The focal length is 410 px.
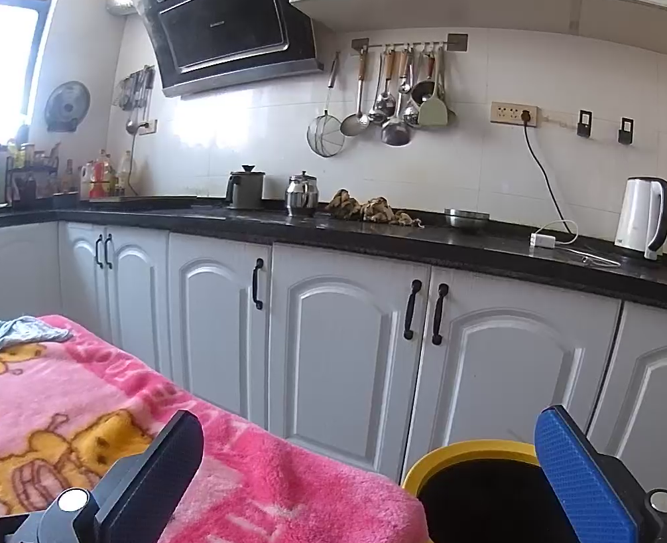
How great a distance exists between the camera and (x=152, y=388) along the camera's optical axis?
0.468 meters

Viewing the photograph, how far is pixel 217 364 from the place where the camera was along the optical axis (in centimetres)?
114.4

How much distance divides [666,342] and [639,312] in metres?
0.092

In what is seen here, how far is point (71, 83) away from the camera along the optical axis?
72.94 inches

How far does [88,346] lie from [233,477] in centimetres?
40.5

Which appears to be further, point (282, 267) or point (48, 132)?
point (48, 132)

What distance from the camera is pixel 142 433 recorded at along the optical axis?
38.7cm

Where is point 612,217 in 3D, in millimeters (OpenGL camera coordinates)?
(873, 190, -1065)

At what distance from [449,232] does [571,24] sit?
83.2 cm

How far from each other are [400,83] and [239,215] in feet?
2.381

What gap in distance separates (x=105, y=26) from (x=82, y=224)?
1.533 metres

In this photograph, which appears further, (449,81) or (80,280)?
(80,280)

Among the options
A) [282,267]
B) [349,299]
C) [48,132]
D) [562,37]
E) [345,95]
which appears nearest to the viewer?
[349,299]

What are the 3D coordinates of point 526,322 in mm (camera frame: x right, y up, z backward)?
(376, -95, -731)

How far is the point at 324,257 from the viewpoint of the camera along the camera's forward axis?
3.035ft

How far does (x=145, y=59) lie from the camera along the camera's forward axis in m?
1.996

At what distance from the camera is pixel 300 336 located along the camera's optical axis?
987 millimetres

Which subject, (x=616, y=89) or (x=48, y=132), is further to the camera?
(x=48, y=132)

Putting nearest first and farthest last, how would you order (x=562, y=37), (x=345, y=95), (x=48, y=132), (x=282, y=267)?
(x=282, y=267) < (x=562, y=37) < (x=345, y=95) < (x=48, y=132)

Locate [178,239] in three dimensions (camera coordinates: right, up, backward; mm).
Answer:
(-462, 101, -1154)

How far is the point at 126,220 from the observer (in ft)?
4.136

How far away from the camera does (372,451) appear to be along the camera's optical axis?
938mm

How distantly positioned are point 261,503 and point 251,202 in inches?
54.58
